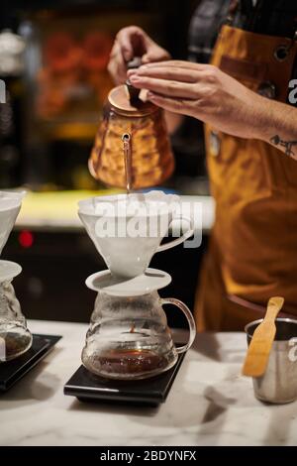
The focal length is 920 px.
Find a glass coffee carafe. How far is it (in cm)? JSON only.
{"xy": [132, 336], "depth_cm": 112.1}
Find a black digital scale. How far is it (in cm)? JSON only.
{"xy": [122, 388], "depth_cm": 108.6}
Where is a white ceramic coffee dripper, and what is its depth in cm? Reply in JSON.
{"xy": [132, 228], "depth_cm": 106.1}
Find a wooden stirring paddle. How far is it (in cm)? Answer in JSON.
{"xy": [262, 340], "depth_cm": 105.2}
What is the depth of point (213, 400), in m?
1.119
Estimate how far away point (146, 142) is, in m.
1.297
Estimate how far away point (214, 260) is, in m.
1.731
